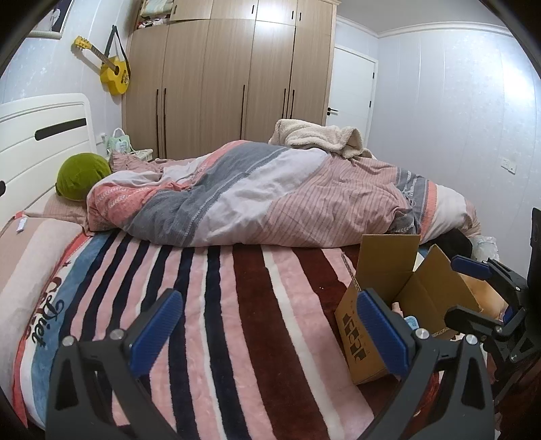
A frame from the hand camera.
The estimated depth of the box at [390, 265] from the camera is 12.0 inches.
Relative to the camera, the cream fleece at [321, 135] sits at a depth of 33.2 inches.
The z-distance from the camera to the striped blanket at [219, 304] is 14.4 inches.
